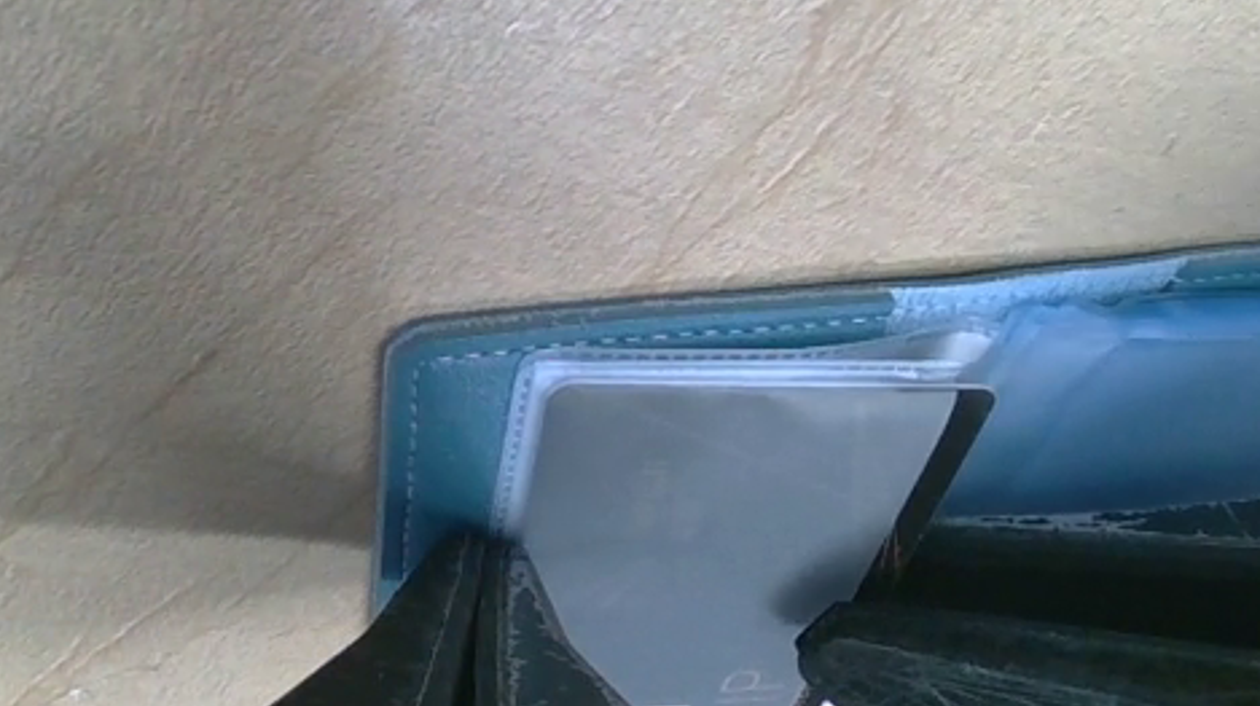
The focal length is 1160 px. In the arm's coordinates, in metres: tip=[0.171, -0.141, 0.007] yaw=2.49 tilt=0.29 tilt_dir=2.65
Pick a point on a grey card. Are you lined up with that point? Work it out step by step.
Grey card: pixel (721, 489)
Going straight down, the gripper lands at: (474, 536)
Offset right in the image ≈ 0.030 m
Offset up in the image ≈ 0.008 m
Image right, in the arm's axes = (cos(yaw), sin(yaw)) = (cos(2.49), sin(2.49)) = (-0.795, 0.606)
Image up, in the arm's axes = (-sin(yaw), cos(yaw)) = (-0.606, -0.795)
Move = offset right × image right + offset up × image up = 0.030 × (-0.795, 0.606) + 0.008 × (-0.606, -0.795) = (-0.029, 0.012) m
Goal = tip + move = (0.171, -0.141) + (-0.029, 0.012) = (0.142, -0.129) m
Distance to move = √((-0.029)² + 0.012²) = 0.031 m
Lined up (within 0.02 m)? 0.031 ≥ 0.02, so no
